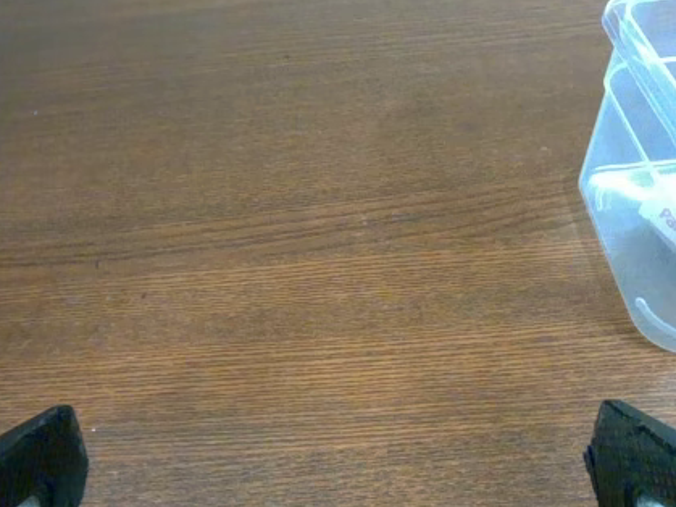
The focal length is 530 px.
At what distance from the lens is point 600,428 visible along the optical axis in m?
0.093

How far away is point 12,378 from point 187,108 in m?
0.201

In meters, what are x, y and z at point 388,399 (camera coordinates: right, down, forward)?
(0.021, 0.062, 0.224)

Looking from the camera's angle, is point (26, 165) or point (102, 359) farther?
point (26, 165)

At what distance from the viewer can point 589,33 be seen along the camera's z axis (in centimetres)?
37.2

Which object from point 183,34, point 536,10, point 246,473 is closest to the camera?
point 246,473

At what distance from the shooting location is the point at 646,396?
0.701ft

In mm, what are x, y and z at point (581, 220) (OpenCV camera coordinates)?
(127, -17, 271)

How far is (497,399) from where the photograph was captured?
0.219 meters

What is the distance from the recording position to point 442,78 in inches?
13.97

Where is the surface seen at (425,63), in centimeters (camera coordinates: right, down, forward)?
(6.2, -13.4, 36.7)

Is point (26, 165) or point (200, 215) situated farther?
point (26, 165)

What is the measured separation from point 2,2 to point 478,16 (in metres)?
0.440

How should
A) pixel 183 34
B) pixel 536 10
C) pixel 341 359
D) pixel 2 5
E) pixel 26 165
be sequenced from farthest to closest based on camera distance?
pixel 2 5, pixel 183 34, pixel 536 10, pixel 26 165, pixel 341 359

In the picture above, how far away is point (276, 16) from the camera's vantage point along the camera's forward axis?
42.5cm

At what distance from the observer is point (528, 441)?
208 mm

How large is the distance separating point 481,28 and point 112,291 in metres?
0.315

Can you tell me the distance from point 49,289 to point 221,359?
10.8 cm

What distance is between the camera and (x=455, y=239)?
0.271m

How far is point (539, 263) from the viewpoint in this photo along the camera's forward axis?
0.257m

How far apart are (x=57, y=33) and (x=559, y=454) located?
19.14 inches

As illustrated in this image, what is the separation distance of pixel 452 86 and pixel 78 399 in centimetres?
28.5
